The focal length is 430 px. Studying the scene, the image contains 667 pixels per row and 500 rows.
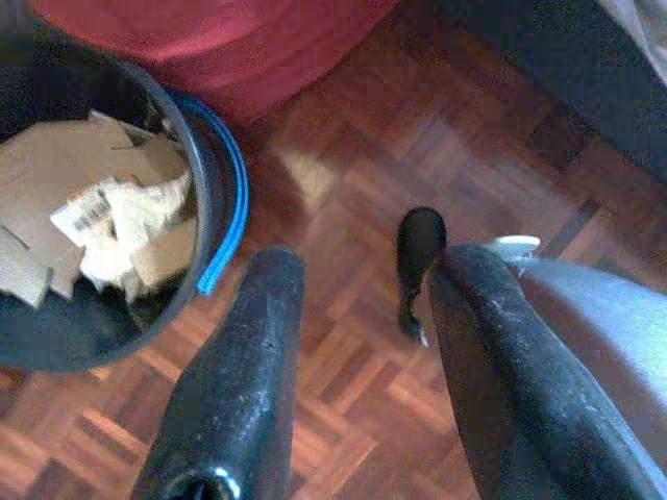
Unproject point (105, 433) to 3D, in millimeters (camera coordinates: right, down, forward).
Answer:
(-368, 302, 687)

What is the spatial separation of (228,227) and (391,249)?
11.61 inches

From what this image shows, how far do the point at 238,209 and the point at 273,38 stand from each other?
0.547ft

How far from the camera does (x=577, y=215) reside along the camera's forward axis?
615 mm

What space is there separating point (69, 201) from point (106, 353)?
16.0 cm

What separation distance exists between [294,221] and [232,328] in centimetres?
56.6

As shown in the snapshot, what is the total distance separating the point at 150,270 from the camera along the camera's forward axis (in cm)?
39.4

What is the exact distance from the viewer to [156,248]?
1.297 ft

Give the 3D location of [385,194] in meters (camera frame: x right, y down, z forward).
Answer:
(0.080, -0.082, 0.621)

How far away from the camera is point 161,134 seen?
15.50 inches

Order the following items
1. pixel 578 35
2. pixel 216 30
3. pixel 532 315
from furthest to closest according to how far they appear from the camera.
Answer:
1. pixel 578 35
2. pixel 216 30
3. pixel 532 315

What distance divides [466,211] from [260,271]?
22.79 inches

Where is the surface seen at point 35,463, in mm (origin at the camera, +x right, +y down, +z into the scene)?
(-489, 355, 699)

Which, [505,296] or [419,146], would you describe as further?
[419,146]

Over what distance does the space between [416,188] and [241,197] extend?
303mm

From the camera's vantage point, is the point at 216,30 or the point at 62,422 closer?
the point at 216,30

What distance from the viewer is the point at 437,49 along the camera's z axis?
1.952 feet

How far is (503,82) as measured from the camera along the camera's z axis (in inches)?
23.48

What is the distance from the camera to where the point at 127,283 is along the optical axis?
0.417 m

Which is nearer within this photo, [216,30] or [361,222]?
[216,30]

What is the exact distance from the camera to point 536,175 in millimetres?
612

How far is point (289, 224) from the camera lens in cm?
62.9

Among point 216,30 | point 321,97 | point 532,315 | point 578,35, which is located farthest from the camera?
point 321,97
